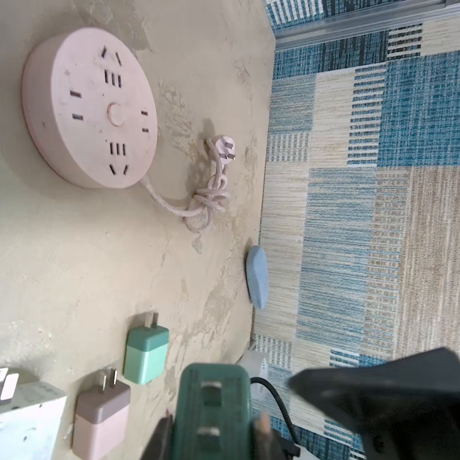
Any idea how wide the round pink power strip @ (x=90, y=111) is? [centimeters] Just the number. 9.6
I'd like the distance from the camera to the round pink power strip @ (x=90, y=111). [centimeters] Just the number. 17.9
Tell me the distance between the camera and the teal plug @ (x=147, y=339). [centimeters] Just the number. 27.6
